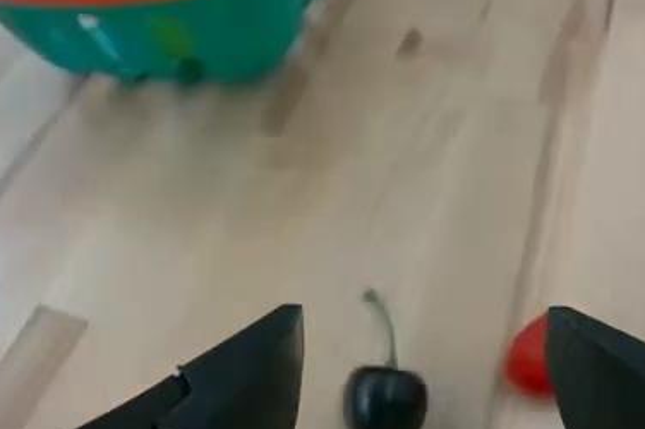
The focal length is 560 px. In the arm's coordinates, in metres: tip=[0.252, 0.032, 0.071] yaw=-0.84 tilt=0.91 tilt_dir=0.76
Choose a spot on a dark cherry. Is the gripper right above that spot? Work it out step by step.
Dark cherry: at (385, 404)
Where the gripper would land: (419, 411)
Error right in the picture ≈ -0.011 m
Error up in the picture ≈ 0.002 m
Picture right, in the arm's axes = (cos(yaw), sin(yaw)) = (cos(-0.84), sin(-0.84)) = (0.667, -0.745)
Picture up, in the arm's axes = (-sin(yaw), cos(yaw)) = (0.745, 0.667)
Move = error right · picture right + error up · picture up = -0.011 · (0.667, -0.745) + 0.002 · (0.745, 0.667) = (-0.006, 0.010) m
Target = tip + move = (0.252, 0.032) + (-0.006, 0.010) = (0.246, 0.042) m
Distance to move = √((-0.006)² + 0.010²) = 0.012 m
Lined up (within 0.02 m)? 0.012 < 0.02, so yes
